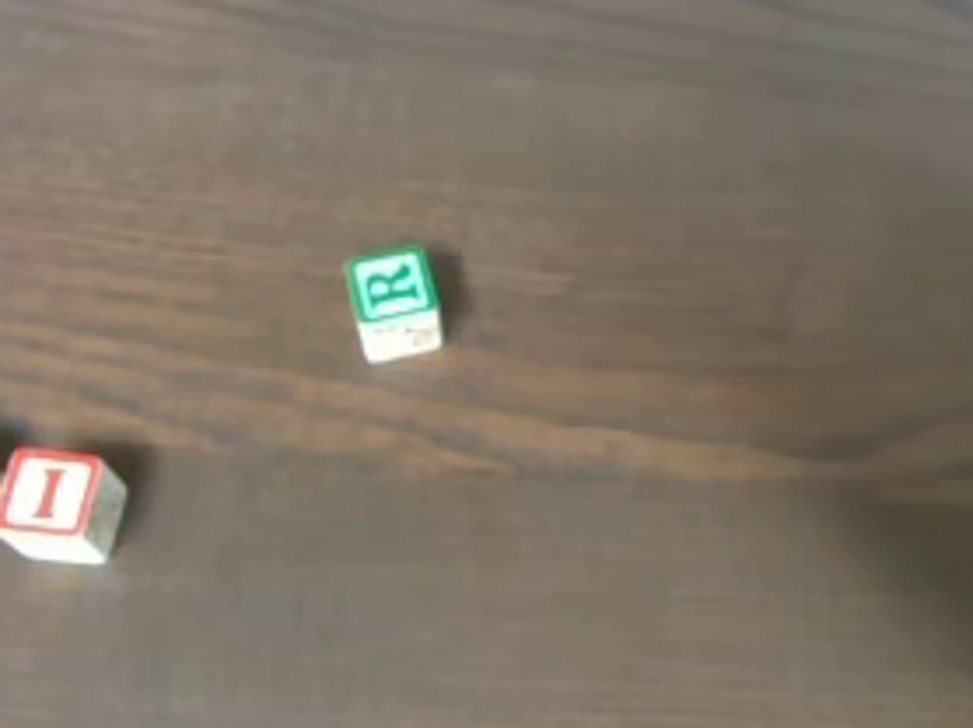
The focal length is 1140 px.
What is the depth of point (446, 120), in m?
0.49
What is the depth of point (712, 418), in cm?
44.7
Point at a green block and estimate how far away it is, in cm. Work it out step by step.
Pixel: (393, 281)
Edge pixels: (350, 294), (432, 275)
Apparent size = sqrt((432 - 350)^2 + (294 - 275)^2) = 84 px
True size ≈ 3.1 cm
Distance = focal length * true size / apparent size = 1140 * 3.1 / 84 = 42.1 cm
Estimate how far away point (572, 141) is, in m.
0.49
